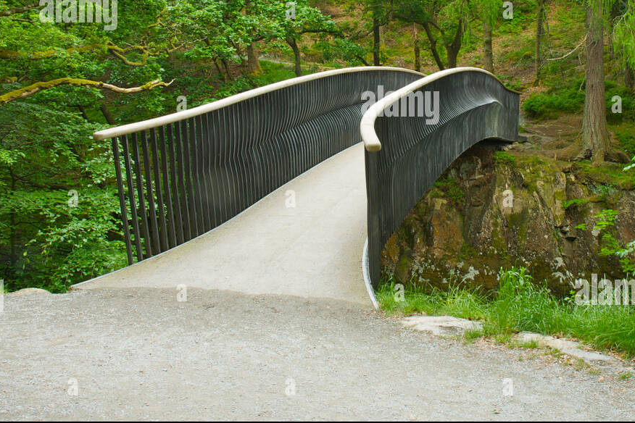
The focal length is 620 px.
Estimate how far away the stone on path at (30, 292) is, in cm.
508.6
